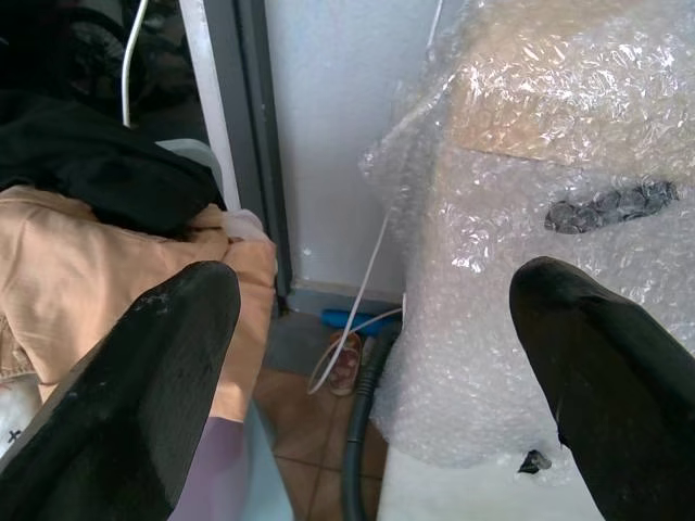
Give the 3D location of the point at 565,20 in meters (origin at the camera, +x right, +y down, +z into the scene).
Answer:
(0.092, -0.103, 0.189)

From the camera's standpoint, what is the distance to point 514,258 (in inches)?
9.28

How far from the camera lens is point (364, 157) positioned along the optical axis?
0.257 m

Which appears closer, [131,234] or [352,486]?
[131,234]

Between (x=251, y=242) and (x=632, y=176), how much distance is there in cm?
25.7

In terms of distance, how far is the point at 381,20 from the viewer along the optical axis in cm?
66.0

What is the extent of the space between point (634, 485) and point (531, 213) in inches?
6.81

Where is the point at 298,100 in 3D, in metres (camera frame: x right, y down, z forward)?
(-0.093, -0.277, 0.769)

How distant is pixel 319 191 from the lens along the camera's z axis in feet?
2.825

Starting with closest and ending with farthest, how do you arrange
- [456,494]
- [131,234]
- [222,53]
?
[131,234] → [456,494] → [222,53]

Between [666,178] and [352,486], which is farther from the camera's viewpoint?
[352,486]

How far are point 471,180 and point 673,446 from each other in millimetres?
182

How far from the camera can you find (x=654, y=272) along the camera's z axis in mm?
217

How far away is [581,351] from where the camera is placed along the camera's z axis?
72 millimetres

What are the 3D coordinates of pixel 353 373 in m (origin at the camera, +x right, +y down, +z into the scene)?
(0.004, 0.240, 0.929)

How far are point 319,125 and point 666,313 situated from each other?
65.9 cm

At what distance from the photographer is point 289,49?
2.362ft

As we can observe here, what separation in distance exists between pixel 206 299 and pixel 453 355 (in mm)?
235

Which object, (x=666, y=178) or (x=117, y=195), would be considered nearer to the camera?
(x=666, y=178)

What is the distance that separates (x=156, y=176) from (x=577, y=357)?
0.297m

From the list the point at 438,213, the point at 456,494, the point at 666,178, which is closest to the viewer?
the point at 666,178

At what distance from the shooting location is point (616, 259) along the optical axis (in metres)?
0.219

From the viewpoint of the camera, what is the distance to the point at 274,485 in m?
0.552
